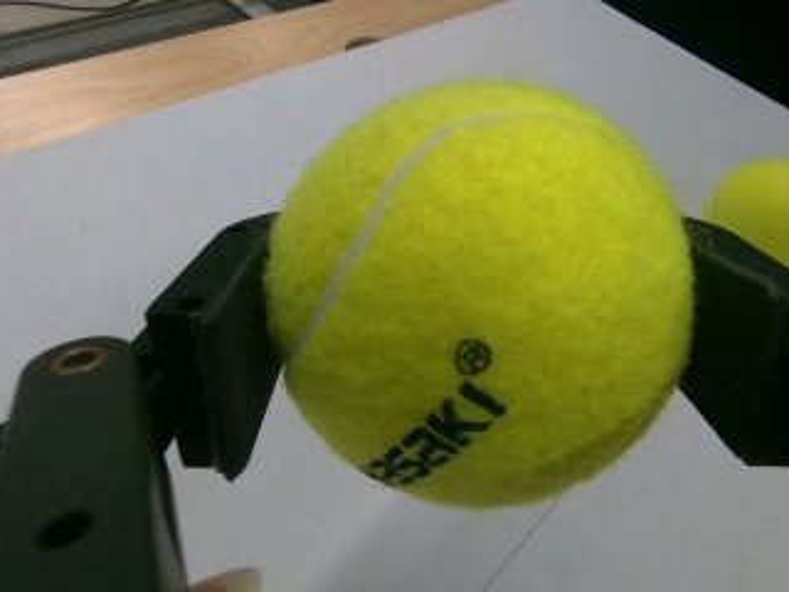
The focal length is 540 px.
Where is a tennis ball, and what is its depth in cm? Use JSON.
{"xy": [479, 277], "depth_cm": 6.9}
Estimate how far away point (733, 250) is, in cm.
9.2
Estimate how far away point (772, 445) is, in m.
0.08
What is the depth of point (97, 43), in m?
1.52
